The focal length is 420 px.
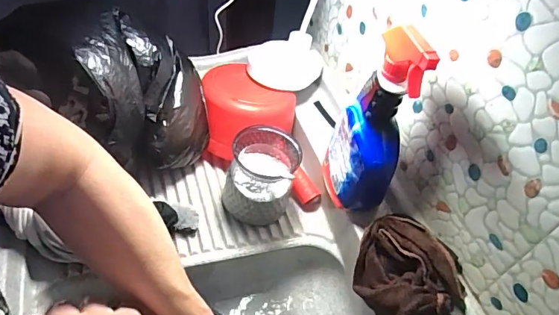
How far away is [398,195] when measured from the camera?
0.647 meters

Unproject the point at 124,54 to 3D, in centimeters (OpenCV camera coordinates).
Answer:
(-20.8, -13.7, 56.3)

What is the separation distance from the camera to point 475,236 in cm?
51.3

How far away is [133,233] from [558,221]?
38.5 centimetres

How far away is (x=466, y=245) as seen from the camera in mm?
533

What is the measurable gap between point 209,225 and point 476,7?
1.494 feet

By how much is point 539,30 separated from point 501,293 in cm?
28.6

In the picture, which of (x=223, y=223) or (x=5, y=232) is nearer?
(x=5, y=232)

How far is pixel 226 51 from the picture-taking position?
2.715 ft

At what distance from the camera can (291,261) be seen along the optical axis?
683mm

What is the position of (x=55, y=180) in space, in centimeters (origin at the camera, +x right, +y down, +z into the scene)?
(-16.4, 1.7, 30.2)

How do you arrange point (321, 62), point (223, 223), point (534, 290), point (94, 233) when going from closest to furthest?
1. point (94, 233)
2. point (534, 290)
3. point (223, 223)
4. point (321, 62)

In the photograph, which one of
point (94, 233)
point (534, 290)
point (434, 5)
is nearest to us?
point (94, 233)

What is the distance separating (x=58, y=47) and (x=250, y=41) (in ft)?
1.256

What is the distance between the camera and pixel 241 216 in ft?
2.147

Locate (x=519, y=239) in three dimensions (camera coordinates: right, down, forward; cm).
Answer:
(25.1, 8.6, 45.3)

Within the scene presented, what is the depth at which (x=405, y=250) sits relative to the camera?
1.816 feet

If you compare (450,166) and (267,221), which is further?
(267,221)

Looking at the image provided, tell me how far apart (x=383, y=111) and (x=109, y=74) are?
347mm

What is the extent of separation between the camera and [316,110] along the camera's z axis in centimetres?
79.7

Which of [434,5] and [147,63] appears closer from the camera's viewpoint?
[434,5]

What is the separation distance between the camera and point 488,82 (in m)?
0.456

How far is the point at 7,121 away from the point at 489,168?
45.6cm
